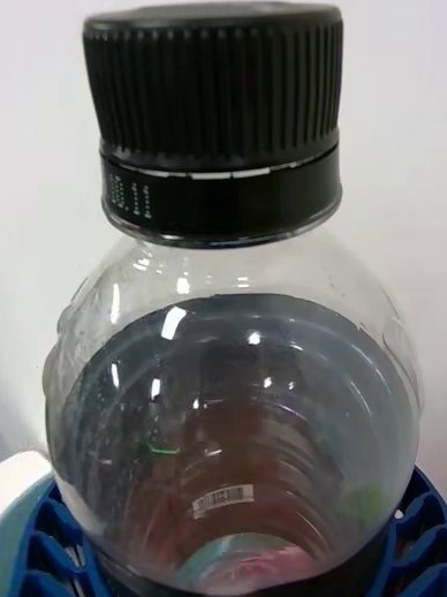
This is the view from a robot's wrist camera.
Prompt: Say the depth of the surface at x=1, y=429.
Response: Around 81.7cm.

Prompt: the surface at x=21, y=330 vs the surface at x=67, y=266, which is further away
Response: I think the surface at x=21, y=330.

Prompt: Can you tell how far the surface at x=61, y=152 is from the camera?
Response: It's about 35.3cm away.

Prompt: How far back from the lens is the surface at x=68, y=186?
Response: Maybe 36.9cm.

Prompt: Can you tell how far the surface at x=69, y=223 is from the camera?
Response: It's roughly 39.3cm from the lens.

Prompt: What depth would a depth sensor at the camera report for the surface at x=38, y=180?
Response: 38.7cm or so.

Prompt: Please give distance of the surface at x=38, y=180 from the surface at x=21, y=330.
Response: Approximately 24.5cm.

